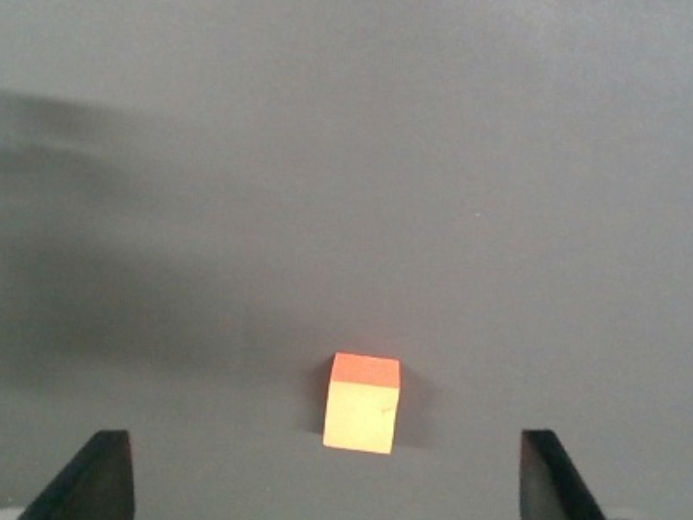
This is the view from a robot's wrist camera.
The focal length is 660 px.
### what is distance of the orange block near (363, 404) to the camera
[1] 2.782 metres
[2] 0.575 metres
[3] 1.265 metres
[2] 0.575 metres

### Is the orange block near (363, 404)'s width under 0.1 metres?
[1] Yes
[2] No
[1] Yes

